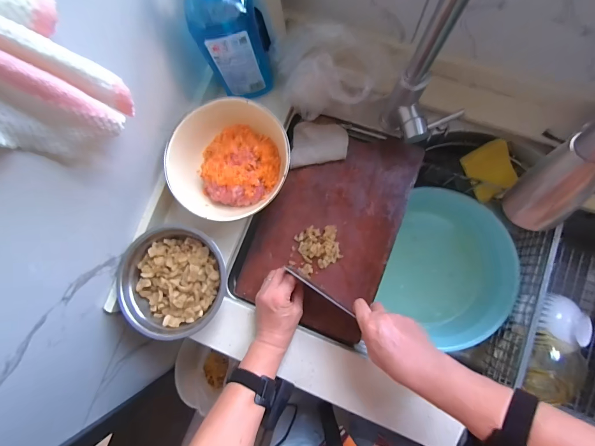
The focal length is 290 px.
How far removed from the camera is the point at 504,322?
1.895 ft

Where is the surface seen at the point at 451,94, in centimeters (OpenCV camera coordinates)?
(28.8, -24.0, 54.9)

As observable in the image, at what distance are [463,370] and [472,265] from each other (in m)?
0.351

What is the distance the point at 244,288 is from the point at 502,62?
0.568m

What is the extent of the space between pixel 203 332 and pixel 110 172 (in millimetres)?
295

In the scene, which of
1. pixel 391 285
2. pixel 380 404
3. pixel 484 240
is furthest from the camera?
pixel 391 285

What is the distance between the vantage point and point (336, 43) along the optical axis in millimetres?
468

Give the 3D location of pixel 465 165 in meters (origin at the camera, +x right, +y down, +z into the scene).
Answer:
(0.317, -0.109, 0.554)

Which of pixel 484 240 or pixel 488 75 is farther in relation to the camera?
pixel 484 240

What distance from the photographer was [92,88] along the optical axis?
29.0 cm

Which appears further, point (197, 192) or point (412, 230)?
point (412, 230)

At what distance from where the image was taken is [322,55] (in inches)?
17.64

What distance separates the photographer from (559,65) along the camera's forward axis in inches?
16.09

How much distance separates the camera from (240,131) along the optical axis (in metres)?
0.530

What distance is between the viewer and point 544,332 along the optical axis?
539 millimetres

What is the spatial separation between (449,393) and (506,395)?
54mm

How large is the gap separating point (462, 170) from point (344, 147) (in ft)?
0.766

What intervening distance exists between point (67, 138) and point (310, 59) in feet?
1.101

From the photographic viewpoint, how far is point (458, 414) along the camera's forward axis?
0.317 metres

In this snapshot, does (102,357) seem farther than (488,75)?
Yes

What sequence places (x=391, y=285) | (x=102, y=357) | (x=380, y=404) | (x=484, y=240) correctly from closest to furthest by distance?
1. (x=380, y=404)
2. (x=102, y=357)
3. (x=484, y=240)
4. (x=391, y=285)

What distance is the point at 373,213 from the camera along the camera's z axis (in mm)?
529

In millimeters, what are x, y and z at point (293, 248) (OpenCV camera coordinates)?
(-7, 47, 537)
